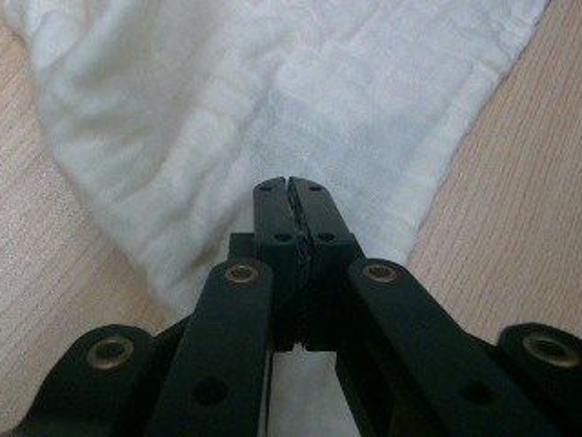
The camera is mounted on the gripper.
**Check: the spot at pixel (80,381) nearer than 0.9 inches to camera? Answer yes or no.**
no

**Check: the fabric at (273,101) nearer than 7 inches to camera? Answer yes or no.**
yes

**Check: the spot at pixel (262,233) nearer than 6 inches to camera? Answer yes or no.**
yes

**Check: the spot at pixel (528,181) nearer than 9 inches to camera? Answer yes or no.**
yes

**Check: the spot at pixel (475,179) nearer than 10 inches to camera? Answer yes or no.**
yes

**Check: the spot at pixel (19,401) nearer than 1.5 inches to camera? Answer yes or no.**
no

